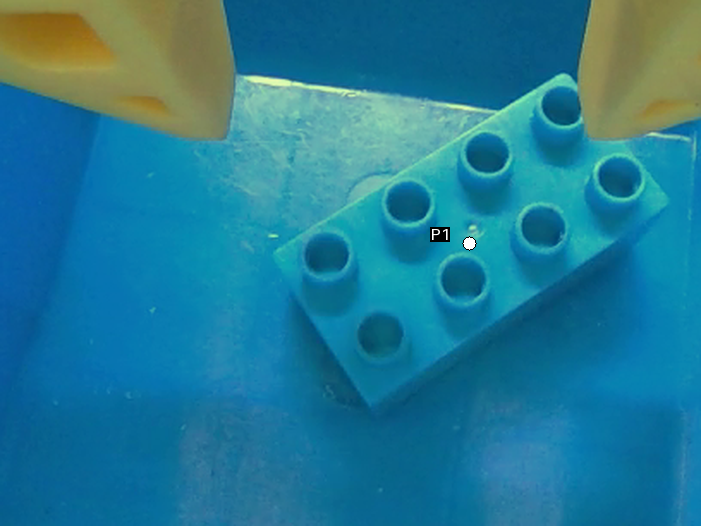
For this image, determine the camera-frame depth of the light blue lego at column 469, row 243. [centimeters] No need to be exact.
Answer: 11 cm
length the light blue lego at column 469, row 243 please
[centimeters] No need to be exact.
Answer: 6 cm
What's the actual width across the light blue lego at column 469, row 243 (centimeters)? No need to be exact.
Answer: 3 cm
